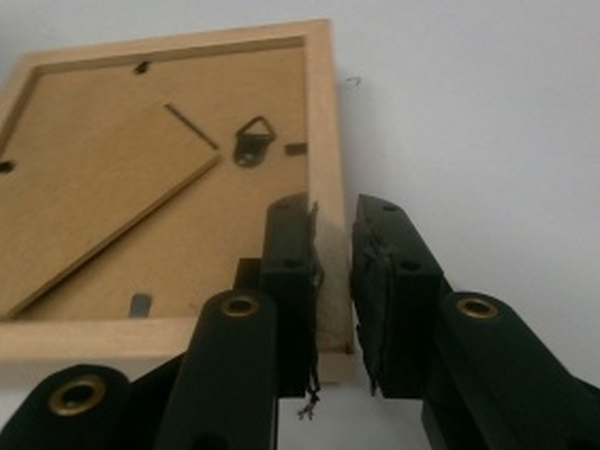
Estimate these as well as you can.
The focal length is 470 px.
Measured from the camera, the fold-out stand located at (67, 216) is 11 cm away.
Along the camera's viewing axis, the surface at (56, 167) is 12 cm out.
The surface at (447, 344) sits 7 cm from the camera.
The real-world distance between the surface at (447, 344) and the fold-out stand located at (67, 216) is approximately 9 cm.
